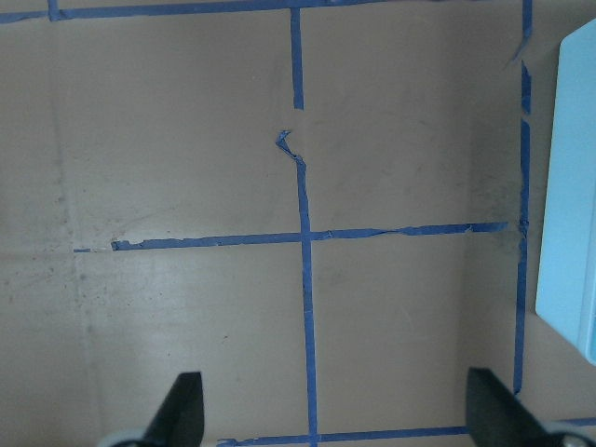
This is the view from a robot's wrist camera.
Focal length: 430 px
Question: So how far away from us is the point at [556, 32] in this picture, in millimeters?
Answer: It's roughly 441 millimeters from the lens.

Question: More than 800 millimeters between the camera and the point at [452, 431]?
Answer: no

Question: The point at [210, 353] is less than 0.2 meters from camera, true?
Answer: no

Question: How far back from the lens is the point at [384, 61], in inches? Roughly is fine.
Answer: 17 inches or so.

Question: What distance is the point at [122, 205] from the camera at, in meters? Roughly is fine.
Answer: I'd say 0.46 meters.

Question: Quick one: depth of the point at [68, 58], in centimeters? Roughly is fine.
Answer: Somewhere near 44 centimeters.

